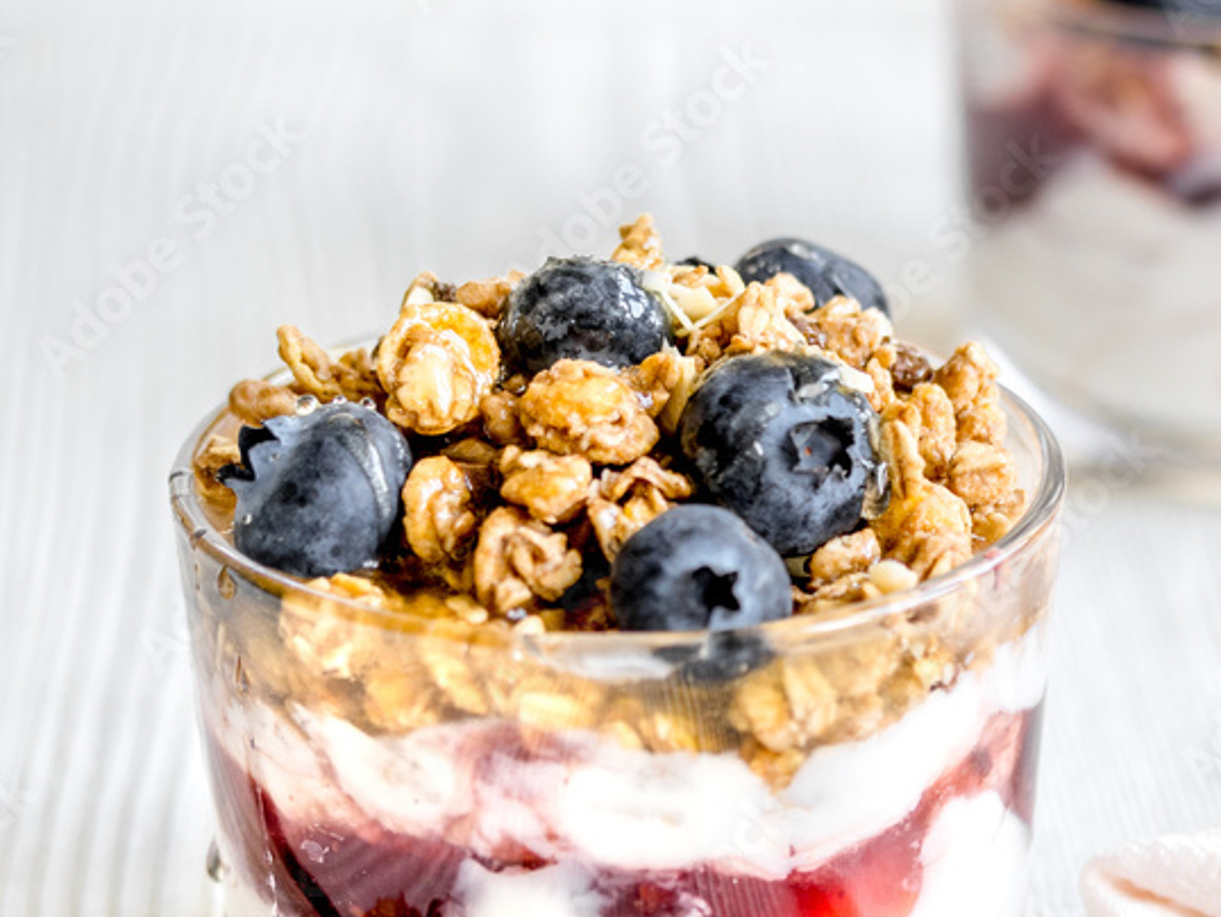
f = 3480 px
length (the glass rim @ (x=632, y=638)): 82 millimeters
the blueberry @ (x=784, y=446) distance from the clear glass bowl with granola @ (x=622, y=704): 32 millimeters
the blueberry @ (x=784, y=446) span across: 21 millimeters
